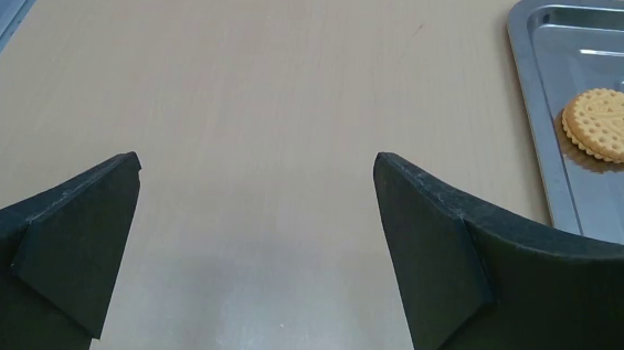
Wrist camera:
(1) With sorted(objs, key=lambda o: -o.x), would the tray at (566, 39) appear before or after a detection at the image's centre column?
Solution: before
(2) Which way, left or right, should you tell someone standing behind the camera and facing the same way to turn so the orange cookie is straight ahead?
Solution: right
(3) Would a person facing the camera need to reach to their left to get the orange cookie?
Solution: yes
